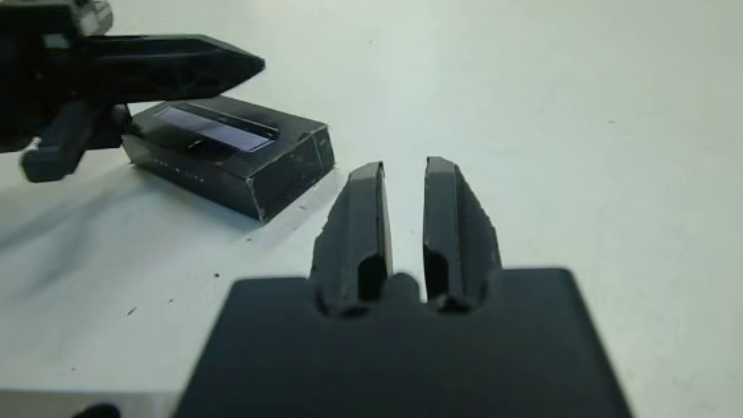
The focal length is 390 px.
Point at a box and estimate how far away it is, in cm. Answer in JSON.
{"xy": [246, 156], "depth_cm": 19.0}
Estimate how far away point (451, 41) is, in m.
0.373
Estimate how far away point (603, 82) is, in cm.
28.2
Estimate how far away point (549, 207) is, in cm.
18.4
